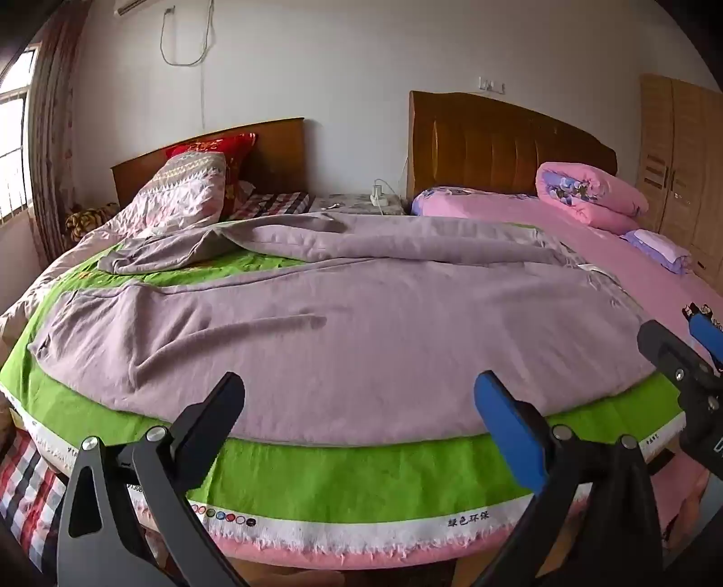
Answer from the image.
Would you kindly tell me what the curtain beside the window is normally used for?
It is normally used to block light and give privacy.
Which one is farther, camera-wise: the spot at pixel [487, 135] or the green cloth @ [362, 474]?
the spot at pixel [487, 135]
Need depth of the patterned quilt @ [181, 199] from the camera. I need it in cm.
100.4 centimetres
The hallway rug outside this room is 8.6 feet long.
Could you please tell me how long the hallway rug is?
8.6 feet
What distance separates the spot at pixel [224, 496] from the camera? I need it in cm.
12.4 centimetres
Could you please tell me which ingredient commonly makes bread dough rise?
Yeast
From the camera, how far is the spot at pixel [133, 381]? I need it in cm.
18.3 centimetres
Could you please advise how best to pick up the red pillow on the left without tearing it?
Grip it gently with both hands
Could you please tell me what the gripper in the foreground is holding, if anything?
The gripper does not appear to be holding anything.
